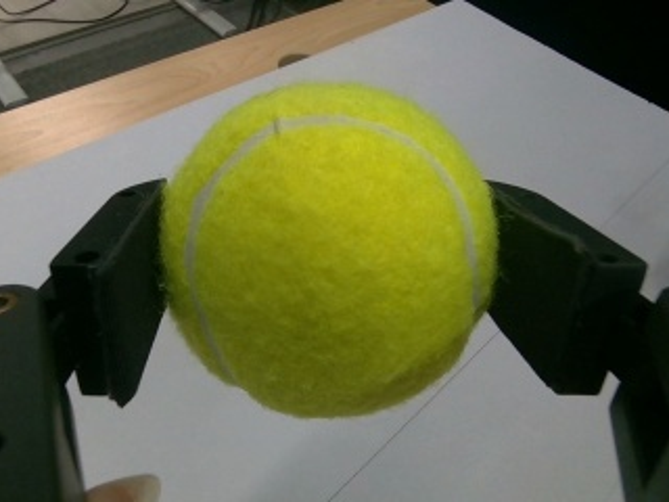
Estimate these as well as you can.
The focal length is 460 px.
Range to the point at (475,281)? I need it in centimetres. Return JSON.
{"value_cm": 9.1}
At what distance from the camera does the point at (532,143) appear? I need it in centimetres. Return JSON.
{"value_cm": 42.9}
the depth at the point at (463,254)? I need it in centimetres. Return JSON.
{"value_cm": 8.7}
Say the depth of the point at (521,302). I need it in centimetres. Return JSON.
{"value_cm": 9.7}
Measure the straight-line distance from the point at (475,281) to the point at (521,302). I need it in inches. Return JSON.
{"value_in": 0.5}
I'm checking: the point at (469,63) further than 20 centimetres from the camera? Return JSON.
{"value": true}
